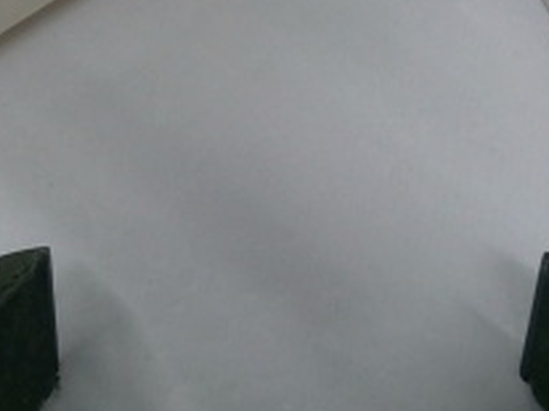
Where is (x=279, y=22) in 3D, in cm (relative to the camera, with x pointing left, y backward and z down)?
(-0.1, -14.5, -4.5)

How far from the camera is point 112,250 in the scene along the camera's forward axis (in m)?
0.113

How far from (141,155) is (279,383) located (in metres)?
0.057

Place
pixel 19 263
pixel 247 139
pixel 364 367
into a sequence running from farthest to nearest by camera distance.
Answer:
pixel 247 139, pixel 364 367, pixel 19 263

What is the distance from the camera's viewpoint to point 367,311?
11.0 centimetres

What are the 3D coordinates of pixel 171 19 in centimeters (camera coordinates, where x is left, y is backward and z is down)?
(2.6, -14.4, -4.6)

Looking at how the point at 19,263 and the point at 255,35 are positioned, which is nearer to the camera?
the point at 19,263

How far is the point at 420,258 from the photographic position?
0.117 m

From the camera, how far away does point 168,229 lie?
0.381ft

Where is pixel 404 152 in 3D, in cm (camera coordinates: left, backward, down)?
(-2.8, -12.9, -1.1)

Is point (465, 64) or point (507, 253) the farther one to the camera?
point (465, 64)

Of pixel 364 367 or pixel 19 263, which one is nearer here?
pixel 19 263

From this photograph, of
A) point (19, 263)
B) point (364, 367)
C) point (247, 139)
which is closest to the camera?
point (19, 263)

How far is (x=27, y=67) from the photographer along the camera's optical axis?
0.134 metres

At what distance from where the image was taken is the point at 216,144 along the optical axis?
12.7cm

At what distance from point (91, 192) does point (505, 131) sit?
0.092 metres

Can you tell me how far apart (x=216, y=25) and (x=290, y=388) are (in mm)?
90

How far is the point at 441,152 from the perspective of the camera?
0.130 meters

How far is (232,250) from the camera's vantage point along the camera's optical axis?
115 millimetres

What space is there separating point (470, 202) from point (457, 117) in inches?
0.86

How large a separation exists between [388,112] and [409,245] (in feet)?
0.108

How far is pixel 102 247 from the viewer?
4.46 inches
